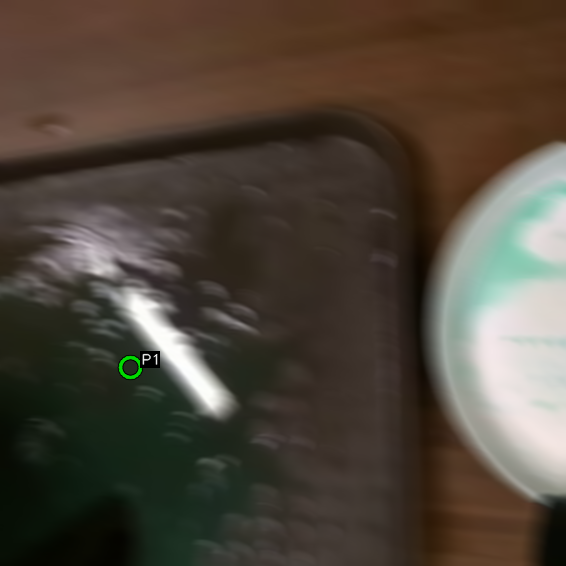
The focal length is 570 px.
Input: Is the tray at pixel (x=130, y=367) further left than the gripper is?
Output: Yes.
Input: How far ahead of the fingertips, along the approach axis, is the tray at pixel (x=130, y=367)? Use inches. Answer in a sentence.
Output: The forward offset of the tray at pixel (x=130, y=367) from the gripper's fingertips along the tool axis is 9.5 inches.
